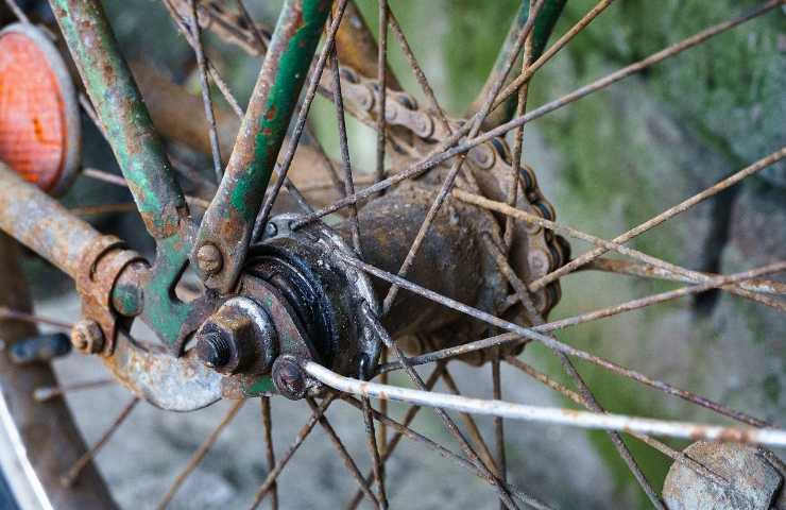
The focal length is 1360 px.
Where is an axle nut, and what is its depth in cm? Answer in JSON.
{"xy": [238, 339], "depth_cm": 43.4}
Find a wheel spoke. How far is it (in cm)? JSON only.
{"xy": [563, 346], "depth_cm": 42.0}
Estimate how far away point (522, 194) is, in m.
0.514
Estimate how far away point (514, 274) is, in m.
0.506
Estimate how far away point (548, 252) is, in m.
0.507
